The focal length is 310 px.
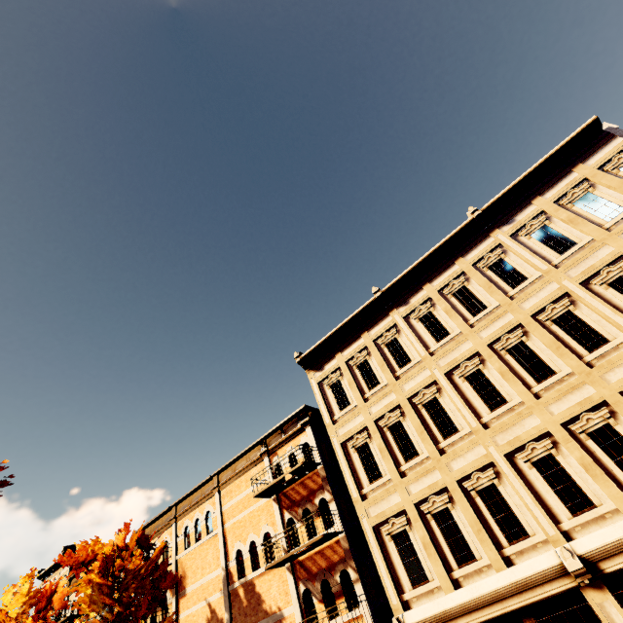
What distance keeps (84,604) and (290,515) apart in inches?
339

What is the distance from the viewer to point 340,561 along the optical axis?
39.0ft

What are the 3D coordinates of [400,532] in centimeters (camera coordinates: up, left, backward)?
(-728, -293, -1023)

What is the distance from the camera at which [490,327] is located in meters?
11.0

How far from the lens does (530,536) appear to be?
27.2 feet

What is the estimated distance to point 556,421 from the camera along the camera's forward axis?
8.79 m

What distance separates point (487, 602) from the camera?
318 inches

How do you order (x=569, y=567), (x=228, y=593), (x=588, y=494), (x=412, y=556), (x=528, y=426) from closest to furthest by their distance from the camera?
(x=569, y=567) < (x=588, y=494) < (x=528, y=426) < (x=412, y=556) < (x=228, y=593)

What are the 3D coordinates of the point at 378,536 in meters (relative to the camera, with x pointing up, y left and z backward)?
(-7.66, -2.27, -10.59)

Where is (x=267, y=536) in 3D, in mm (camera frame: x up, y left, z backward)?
(-10507, 2065, -14523)

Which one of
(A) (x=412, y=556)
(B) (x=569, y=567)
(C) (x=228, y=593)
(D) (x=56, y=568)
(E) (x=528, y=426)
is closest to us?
(B) (x=569, y=567)

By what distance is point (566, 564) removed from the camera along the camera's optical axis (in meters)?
7.39

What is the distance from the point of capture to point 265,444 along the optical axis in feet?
54.1

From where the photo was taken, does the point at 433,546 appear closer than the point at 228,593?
Yes

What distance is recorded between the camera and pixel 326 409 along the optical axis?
13820mm

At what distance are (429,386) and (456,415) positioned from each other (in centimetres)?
131

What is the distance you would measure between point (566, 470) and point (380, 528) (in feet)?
19.3

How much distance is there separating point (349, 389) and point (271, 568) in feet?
25.4

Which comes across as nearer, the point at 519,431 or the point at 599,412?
the point at 599,412

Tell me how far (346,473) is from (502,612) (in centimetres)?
561

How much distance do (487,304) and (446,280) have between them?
186 cm

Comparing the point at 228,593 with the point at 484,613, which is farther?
the point at 228,593

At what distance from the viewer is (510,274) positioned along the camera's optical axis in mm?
11422
